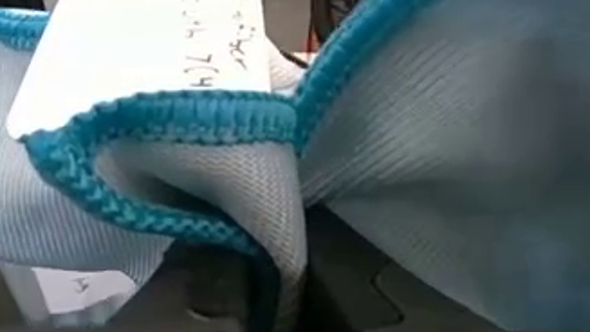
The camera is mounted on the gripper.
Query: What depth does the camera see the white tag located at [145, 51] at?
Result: ~9cm
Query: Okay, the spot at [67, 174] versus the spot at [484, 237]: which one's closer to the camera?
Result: the spot at [67, 174]
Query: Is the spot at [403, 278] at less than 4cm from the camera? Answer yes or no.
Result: no
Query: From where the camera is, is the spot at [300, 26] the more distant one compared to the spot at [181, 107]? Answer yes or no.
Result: yes
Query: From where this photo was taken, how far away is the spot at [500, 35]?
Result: ~9cm
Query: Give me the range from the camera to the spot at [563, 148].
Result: ~10cm
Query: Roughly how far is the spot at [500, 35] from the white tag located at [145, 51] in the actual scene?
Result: ~5cm
